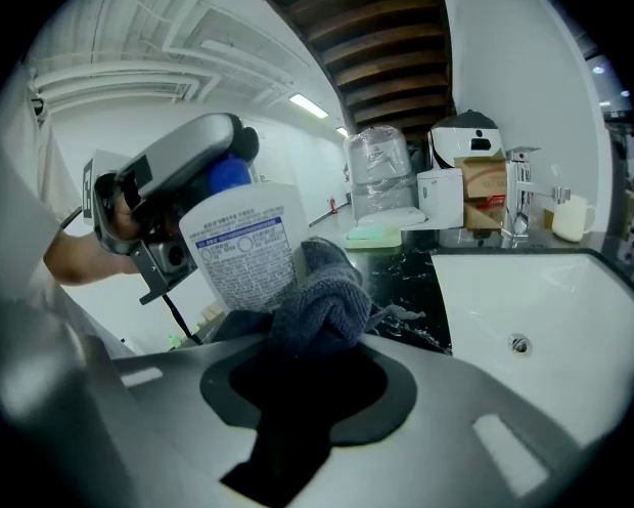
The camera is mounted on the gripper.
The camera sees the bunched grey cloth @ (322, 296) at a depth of 7.7 cm.
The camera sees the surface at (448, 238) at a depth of 26.7 cm.
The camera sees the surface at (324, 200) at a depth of 352.4 cm.
